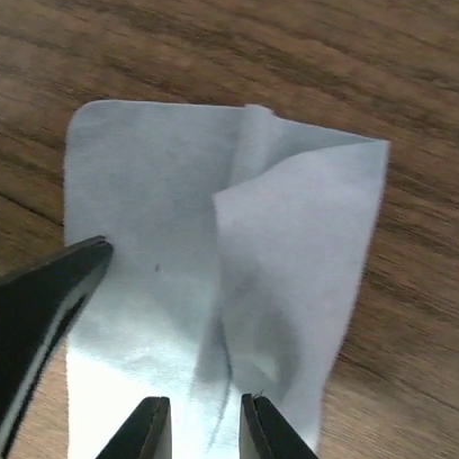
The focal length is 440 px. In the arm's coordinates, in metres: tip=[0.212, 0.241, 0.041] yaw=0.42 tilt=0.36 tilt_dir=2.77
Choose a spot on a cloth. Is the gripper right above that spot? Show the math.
Cloth: at (235, 213)
Going straight down, the gripper lands at: (229, 370)
Gap right in the image ≈ 0.002 m
Gap up in the image ≈ 0.044 m
Image right, in the arm's axes = (cos(yaw), sin(yaw)) = (cos(0.42), sin(0.42)) = (0.913, 0.408)
Image up, in the arm's axes = (-sin(yaw), cos(yaw)) = (-0.408, 0.913)
Move = gap right × image right + gap up × image up = 0.002 × (0.913, 0.408) + 0.044 × (-0.408, 0.913) = (-0.016, 0.041) m
New position = tip + move = (0.212, 0.241) + (-0.016, 0.041) = (0.196, 0.282) m
Distance to move = √((-0.016)² + 0.041²) = 0.044 m
Lined up (within 0.02 m)? 0.044 ≥ 0.02, so no
